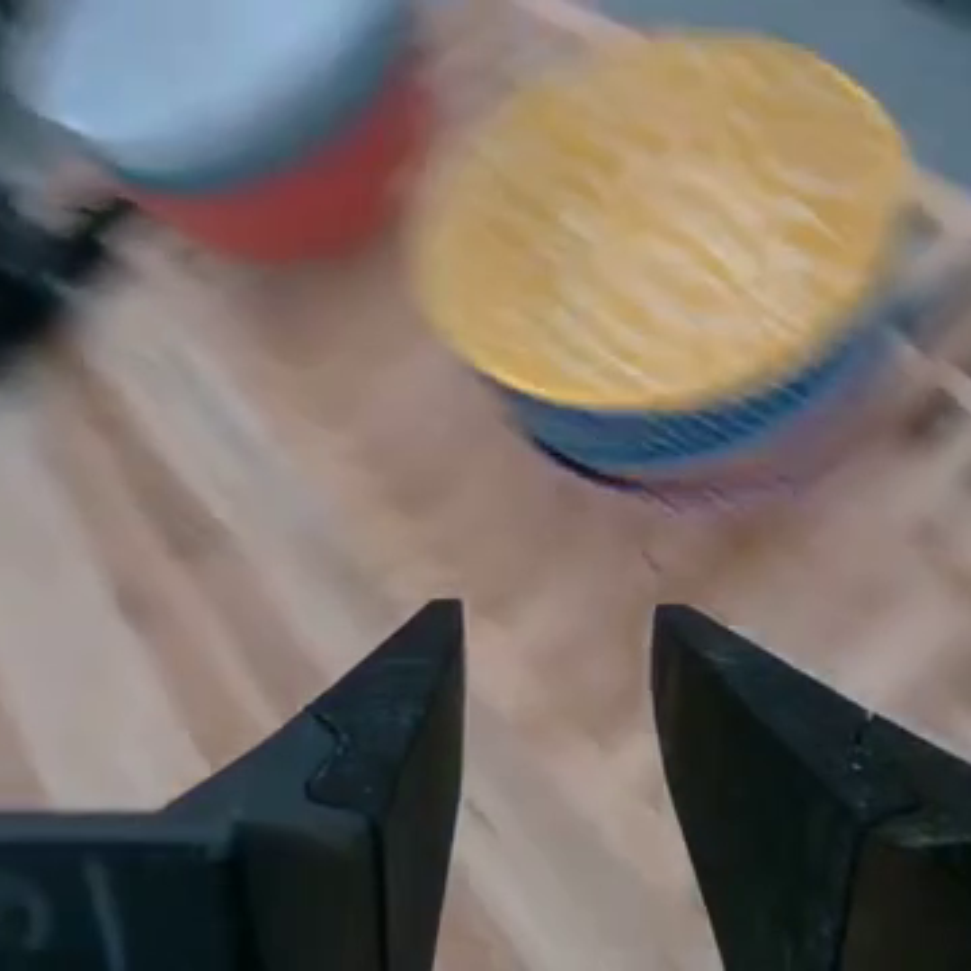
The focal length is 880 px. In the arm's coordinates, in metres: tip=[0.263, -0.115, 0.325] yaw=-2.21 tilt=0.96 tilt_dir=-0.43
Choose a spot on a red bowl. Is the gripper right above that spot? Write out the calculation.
Red bowl: at (314, 165)
Where the gripper would land: (727, 929)
Error right in the picture ~ -0.100 m
Error up in the picture ~ 0.233 m
Picture right, in the arm's axes = (cos(yaw), sin(yaw)) = (cos(-2.21), sin(-2.21)) = (-0.597, -0.803)
Picture up, in the arm's axes = (-sin(yaw), cos(yaw)) = (0.803, -0.597)
Move = error right * picture right + error up * picture up = -0.100 * (-0.597, -0.803) + 0.233 * (0.803, -0.597) = (0.247, -0.059) m
Target = tip + move = (0.263, -0.115) + (0.247, -0.059) = (0.510, -0.174) m
Length of the move = sqrt(0.247**2 + (-0.059)**2) = 0.254 m
Lined up (within 0.02 m)? 0.254 >= 0.02, so no
